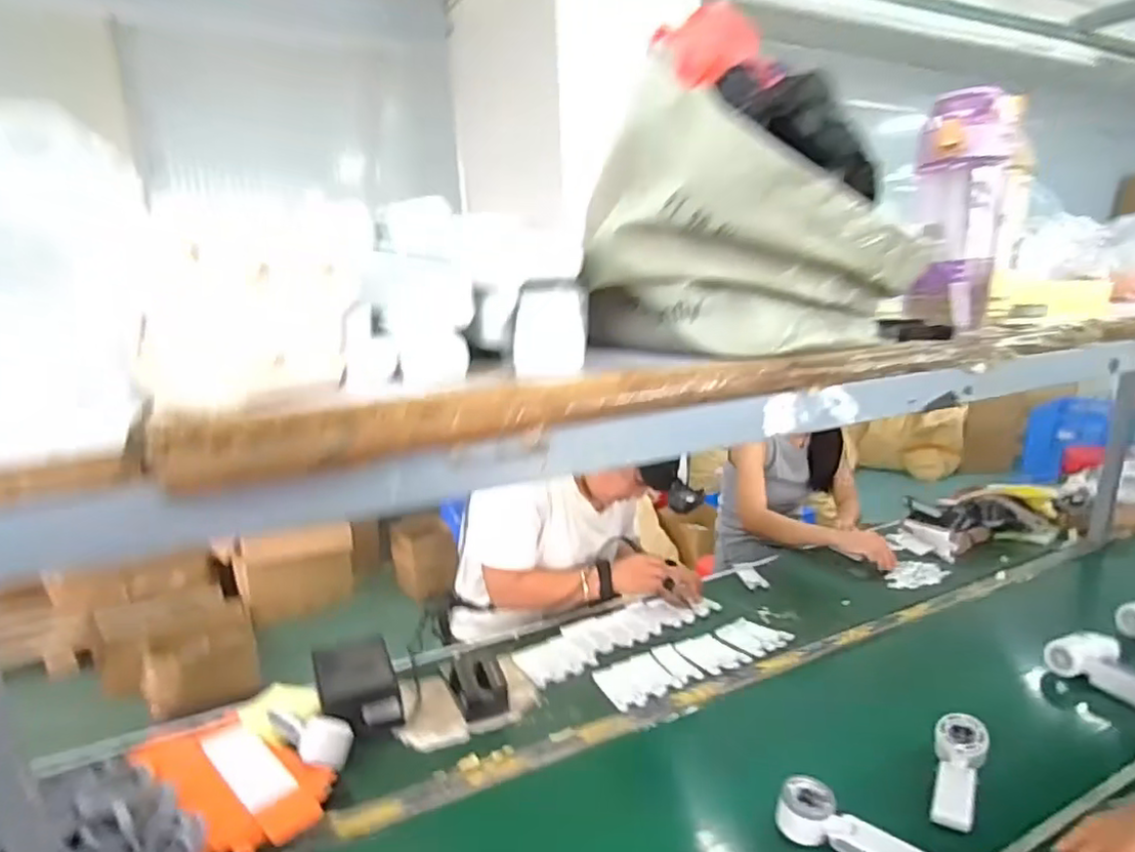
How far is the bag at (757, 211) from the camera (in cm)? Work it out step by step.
Endpoints: (583, 254), (931, 256)
Physical size ≈ 22.6 cm
Apparent size = √((931 − 583)² + (256 − 254)²) = 348 px
Focal length ≈ 670 px
Depth = focal length × physical size / apparent size = 670 × 22.6 / 348 = 43.5 cm
